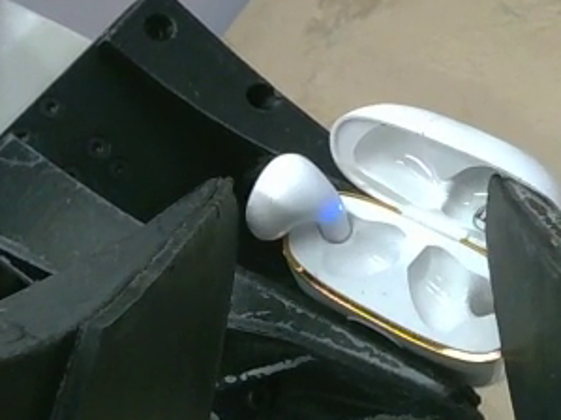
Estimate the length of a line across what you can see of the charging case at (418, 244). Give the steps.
True size ≈ 4.4 cm
Endpoints: (382, 330), (470, 125)
Size in pixels = √((470 - 382)² + (330 - 125)²) = 223 px
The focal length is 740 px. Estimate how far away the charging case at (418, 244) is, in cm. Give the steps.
Distance from the camera = focal length · true size / size in pixels = 740 · 4.4 / 223 = 14.6 cm
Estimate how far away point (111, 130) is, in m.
0.189
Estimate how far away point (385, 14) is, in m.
0.648
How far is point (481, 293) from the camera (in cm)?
14.4
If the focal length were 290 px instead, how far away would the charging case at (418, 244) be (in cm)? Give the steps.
Distance from the camera = focal length · true size / size in pixels = 290 · 4.4 / 223 = 5.7 cm
